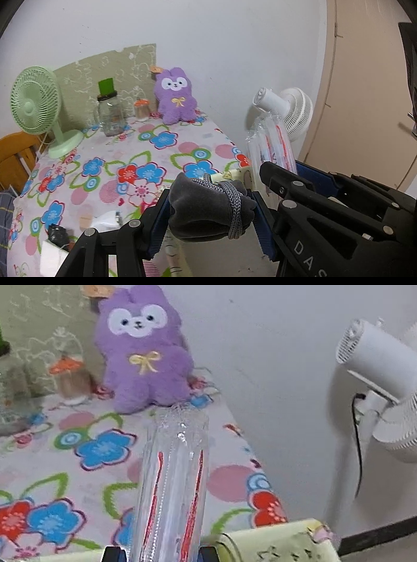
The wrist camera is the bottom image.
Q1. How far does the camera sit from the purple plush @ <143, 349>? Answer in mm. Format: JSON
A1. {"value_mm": 529}

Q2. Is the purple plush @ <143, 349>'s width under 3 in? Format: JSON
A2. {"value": false}

